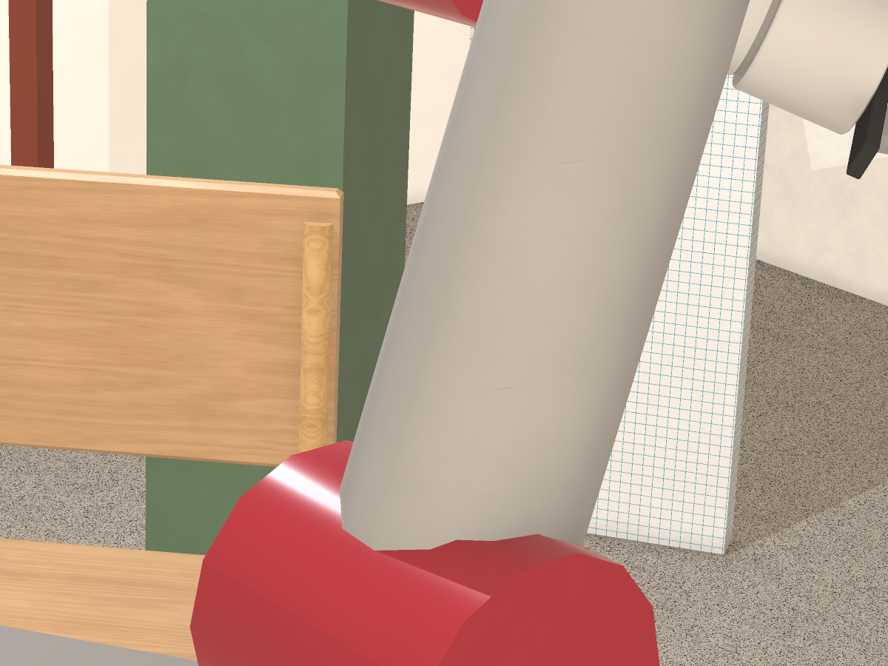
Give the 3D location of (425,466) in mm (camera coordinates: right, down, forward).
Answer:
(-6, 42, 779)

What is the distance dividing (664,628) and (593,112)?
2695mm

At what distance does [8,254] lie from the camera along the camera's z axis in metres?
2.363

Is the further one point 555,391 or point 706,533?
point 706,533

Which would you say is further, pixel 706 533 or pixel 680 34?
pixel 706 533

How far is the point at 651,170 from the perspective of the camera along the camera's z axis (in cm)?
77.2

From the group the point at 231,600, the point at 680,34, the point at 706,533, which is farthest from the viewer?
the point at 706,533

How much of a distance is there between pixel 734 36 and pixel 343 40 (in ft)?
7.823

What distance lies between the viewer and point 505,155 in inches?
30.31

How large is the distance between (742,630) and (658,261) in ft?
8.785

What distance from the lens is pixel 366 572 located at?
30.70 inches

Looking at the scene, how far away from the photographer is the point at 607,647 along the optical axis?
0.795 metres

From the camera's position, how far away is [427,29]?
526.0cm

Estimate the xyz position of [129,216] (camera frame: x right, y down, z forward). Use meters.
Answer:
(-0.299, -0.111, 2.337)

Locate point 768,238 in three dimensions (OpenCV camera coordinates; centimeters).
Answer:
(66.8, -19.4, 504.9)

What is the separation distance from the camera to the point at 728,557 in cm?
364.0

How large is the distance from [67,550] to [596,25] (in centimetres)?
177.6

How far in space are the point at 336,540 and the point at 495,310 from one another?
9.4 centimetres

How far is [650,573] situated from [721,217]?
1.744ft

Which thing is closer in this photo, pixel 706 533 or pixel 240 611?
pixel 240 611

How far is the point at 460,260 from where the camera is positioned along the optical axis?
0.776 metres

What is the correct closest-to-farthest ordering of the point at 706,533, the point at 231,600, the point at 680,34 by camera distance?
the point at 680,34 < the point at 231,600 < the point at 706,533

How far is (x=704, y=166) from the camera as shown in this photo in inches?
136.58
